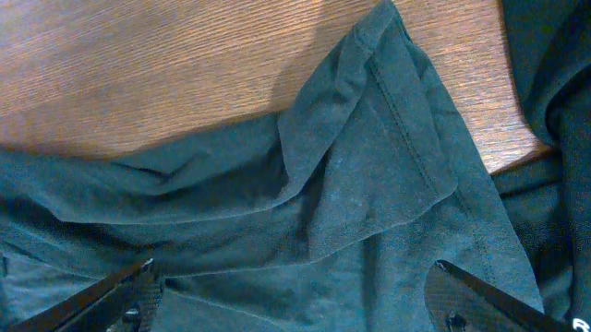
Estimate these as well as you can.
fingertip-to-dark cloth near <296, 211> lateral offset (centimeters) = right 0.2
the dark cloth near <296, 211> offset from fingertips along pointing direction (centimeters) = 12.4
